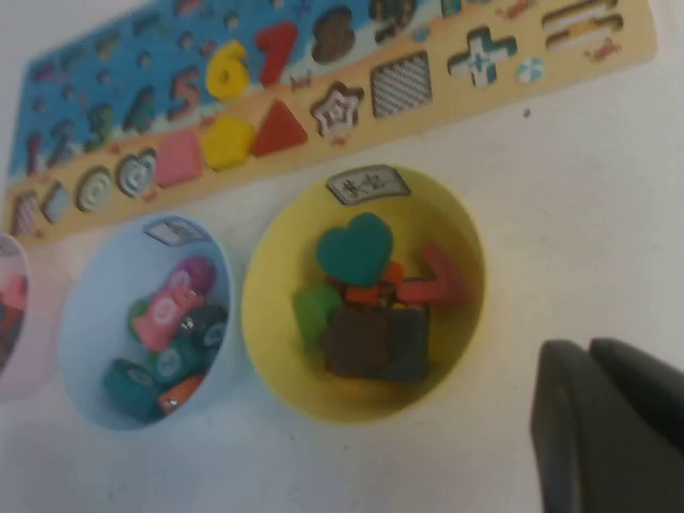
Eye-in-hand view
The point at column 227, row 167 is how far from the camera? The point at column 227, row 167 lies at roughly 0.433 m from the camera.
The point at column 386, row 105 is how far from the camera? The point at column 386, row 105 lies at roughly 0.386 m from the camera.
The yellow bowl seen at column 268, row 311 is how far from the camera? The yellow bowl seen at column 268, row 311 lies at roughly 0.330 m from the camera.
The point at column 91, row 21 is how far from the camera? The point at column 91, row 21 lies at roughly 0.565 m from the camera.
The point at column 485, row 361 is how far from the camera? The point at column 485, row 361 lies at roughly 0.309 m from the camera.
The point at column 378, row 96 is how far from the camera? The point at column 378, row 96 lies at roughly 0.391 m from the camera.
